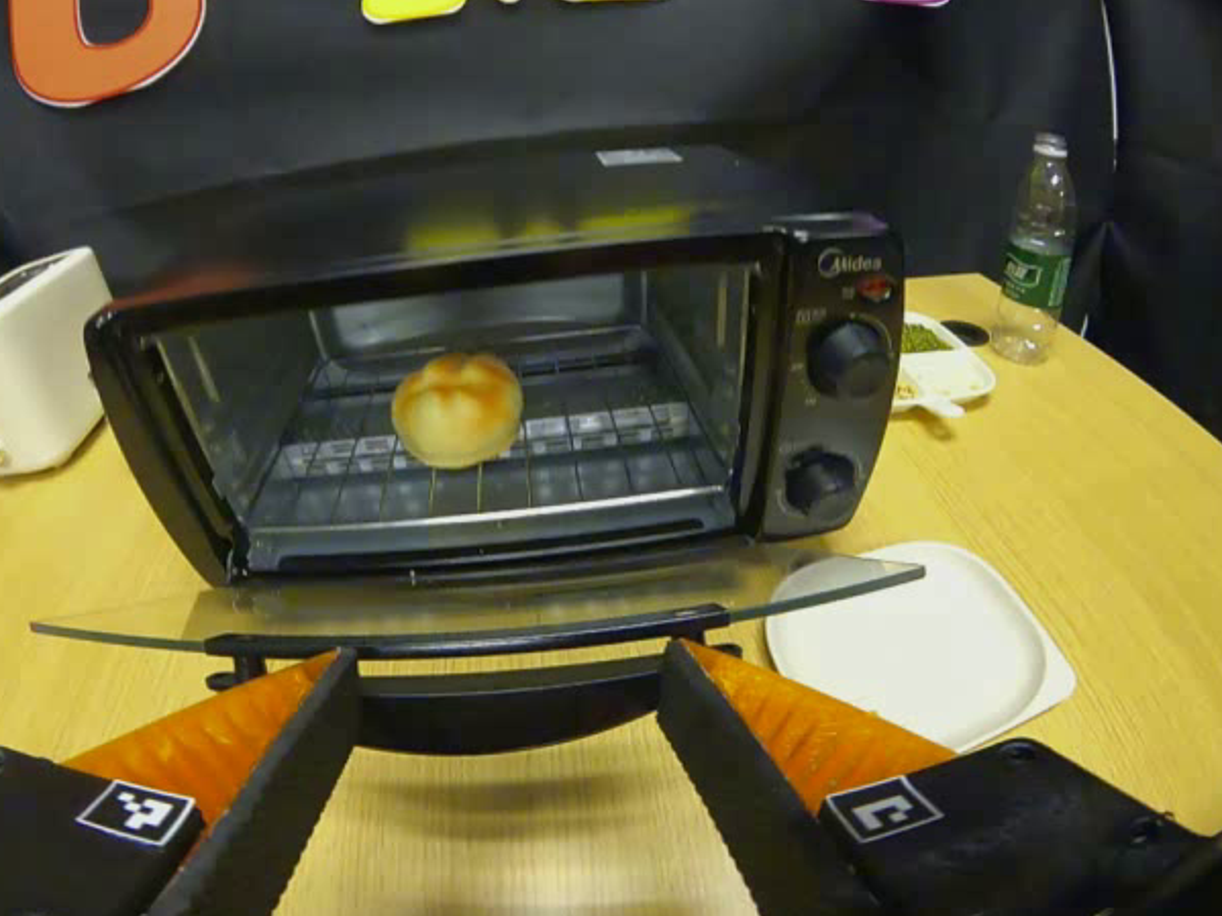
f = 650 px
**Exchanging the white toaster with the round golden bun, does the round golden bun travel toward the image's left or right side?**
left

**From the middle of the image, which direction, right or left, should a sideways sweep go so that it reaches the border having never met the white toaster?**
right

**Turning the photo upside down by spinning it 180 degrees, on which side would the empty white plate at (925, 645) appear, left or right?**
left

